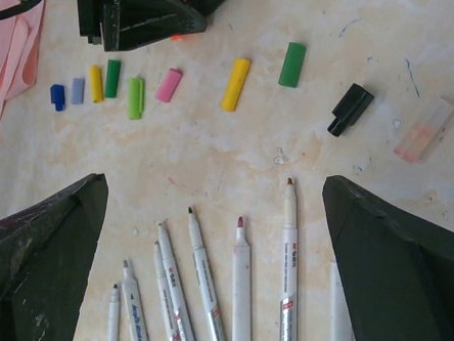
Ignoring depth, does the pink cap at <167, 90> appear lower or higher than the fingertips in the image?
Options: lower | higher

higher

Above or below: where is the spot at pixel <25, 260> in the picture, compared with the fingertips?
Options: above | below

below

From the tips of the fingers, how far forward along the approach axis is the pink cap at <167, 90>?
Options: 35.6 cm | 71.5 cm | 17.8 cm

17.8 cm

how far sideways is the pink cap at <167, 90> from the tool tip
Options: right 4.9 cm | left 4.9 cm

left 4.9 cm

